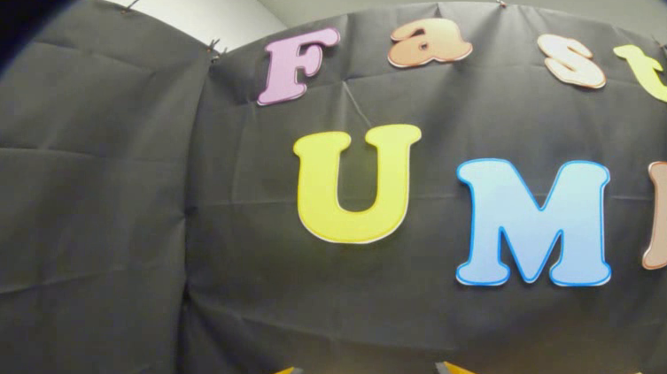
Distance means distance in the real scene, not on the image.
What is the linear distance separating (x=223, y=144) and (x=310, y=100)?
0.39 m

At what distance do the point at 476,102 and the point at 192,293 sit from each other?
121.4 centimetres

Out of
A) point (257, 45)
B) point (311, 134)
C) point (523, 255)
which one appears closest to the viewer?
point (523, 255)

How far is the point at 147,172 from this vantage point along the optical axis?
936mm

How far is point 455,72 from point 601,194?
52.8 centimetres

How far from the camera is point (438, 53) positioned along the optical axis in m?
0.76

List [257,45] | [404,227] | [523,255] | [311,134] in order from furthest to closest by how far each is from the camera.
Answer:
[257,45]
[311,134]
[404,227]
[523,255]

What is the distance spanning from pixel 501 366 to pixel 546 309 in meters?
0.20

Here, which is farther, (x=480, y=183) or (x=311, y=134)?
(x=311, y=134)

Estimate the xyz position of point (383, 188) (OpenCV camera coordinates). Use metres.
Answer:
(0.126, 0.004, 0.704)

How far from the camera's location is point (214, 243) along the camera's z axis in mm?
946

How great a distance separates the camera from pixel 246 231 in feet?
2.92

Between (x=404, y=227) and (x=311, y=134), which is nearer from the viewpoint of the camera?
(x=404, y=227)

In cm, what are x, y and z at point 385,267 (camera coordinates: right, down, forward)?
(12.4, 21.7, 63.9)

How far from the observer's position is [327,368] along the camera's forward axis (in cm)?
63.8

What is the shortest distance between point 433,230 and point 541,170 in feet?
1.04

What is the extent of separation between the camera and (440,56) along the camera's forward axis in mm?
750

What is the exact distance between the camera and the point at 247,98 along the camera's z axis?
1.06m

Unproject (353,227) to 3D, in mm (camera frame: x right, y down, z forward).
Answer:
(52, 118, 716)

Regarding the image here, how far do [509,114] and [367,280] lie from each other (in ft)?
2.00

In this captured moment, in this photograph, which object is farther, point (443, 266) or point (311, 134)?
point (311, 134)

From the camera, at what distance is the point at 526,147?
0.56 m

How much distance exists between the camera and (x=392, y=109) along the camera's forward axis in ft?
2.53
